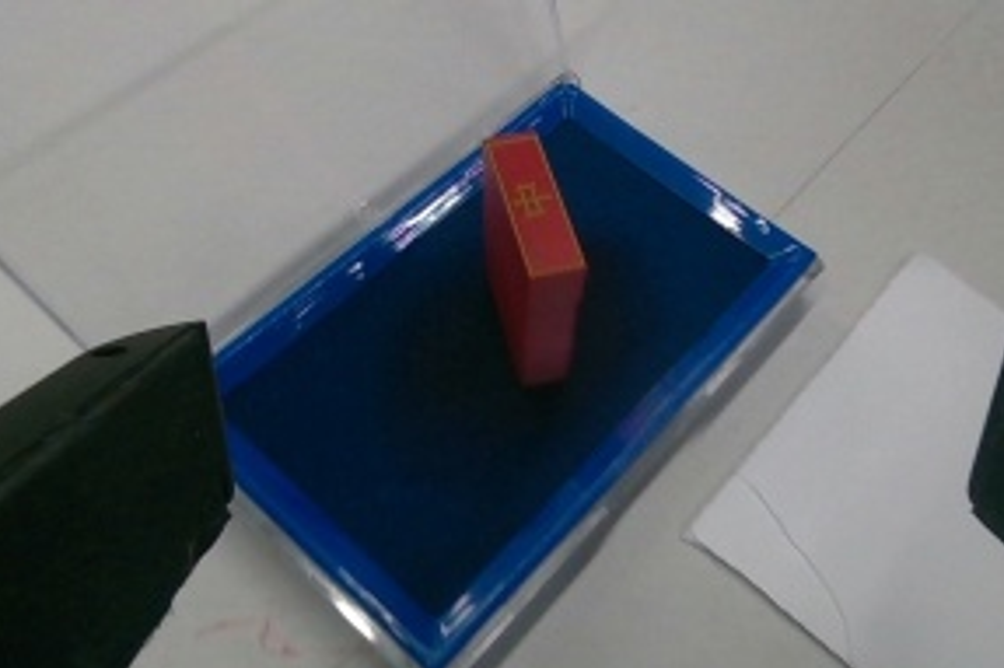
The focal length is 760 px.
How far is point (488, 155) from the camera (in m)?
0.145
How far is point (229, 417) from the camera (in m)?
0.160
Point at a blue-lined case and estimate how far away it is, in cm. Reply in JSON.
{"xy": [386, 435], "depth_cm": 16.1}
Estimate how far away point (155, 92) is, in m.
0.214
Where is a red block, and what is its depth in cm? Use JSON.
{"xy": [536, 253], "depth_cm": 13.4}
